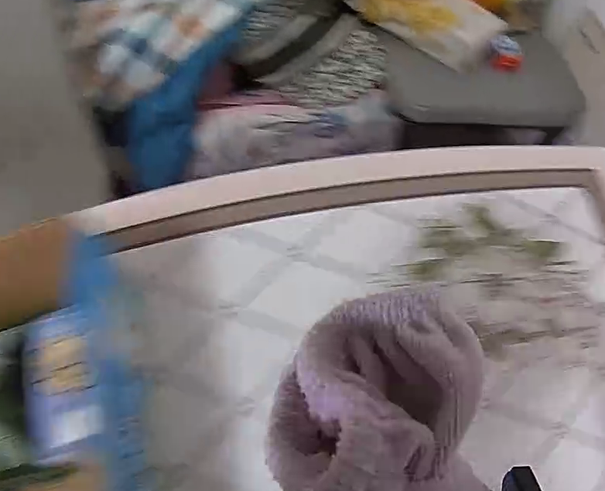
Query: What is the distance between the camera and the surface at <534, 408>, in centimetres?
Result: 27.8 cm
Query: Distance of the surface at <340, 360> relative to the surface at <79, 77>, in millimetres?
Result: 679 mm
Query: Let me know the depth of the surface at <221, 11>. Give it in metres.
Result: 0.669 m
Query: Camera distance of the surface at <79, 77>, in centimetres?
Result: 60.3 cm
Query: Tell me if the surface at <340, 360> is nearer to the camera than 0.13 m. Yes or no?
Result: Yes
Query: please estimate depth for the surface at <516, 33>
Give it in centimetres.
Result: 85.4 cm
